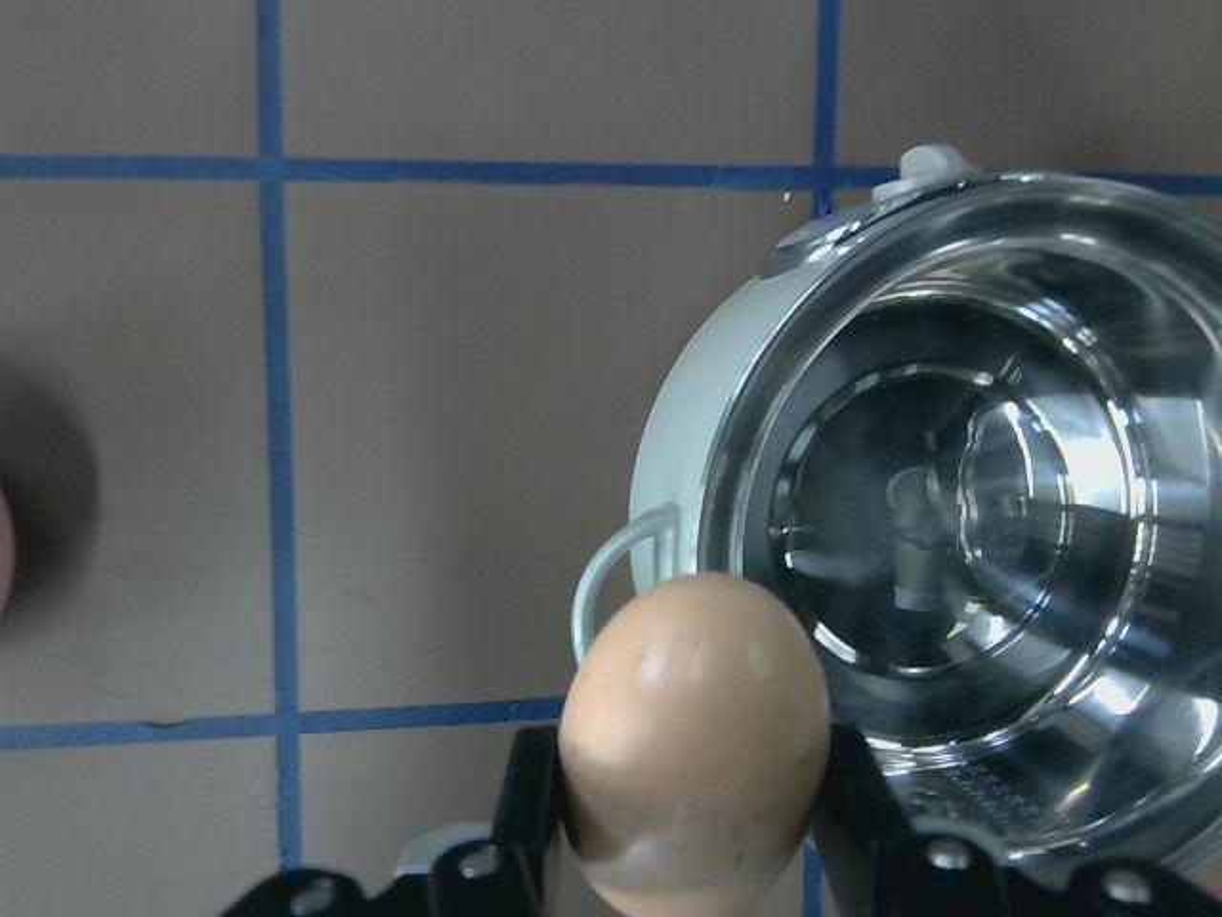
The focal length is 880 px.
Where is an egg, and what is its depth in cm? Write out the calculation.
Location: (694, 740)
Opposite edges: (558, 745), (827, 745)
Apparent span = 827 - 558 = 269 px
Physical span ≈ 4.3 cm
Distance from the camera = focal length * physical span / apparent span = 880 * 4.3 / 269 = 14.1 cm
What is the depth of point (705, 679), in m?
0.14
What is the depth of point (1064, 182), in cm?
27.8
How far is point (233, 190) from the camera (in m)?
0.38
